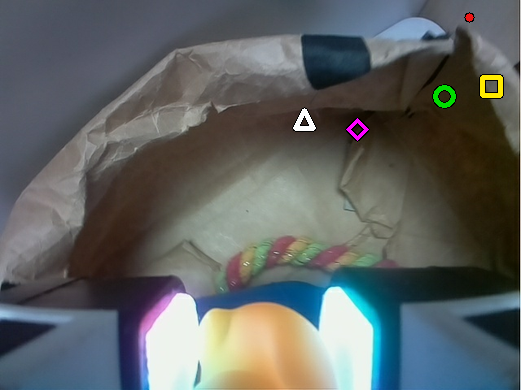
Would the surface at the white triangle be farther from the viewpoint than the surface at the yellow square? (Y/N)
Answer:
Y.
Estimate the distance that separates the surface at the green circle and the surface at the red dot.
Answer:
About 4.7 inches.
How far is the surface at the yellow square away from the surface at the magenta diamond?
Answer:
About 3.7 inches.
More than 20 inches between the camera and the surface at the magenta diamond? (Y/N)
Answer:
N.
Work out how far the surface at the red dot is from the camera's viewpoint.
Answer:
About 6.6 inches.
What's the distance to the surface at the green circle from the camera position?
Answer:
About 4.6 inches.
